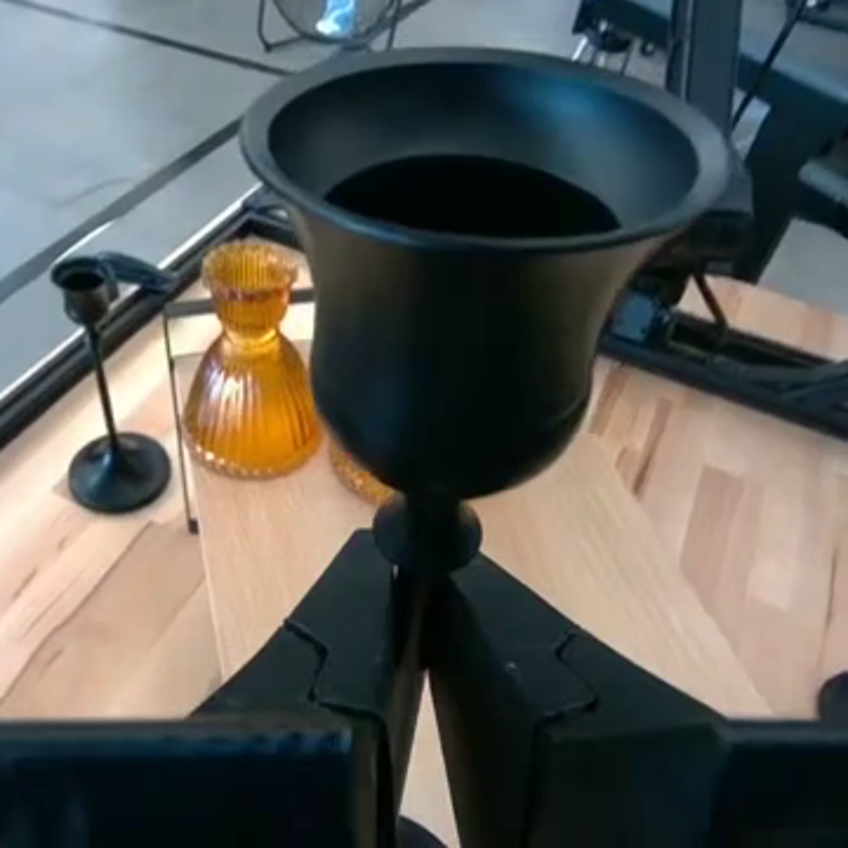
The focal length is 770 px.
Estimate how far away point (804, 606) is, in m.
0.496
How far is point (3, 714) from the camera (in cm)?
41.2
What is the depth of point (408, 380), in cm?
7.6
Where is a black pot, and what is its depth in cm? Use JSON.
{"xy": [486, 175], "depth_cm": 9.6}
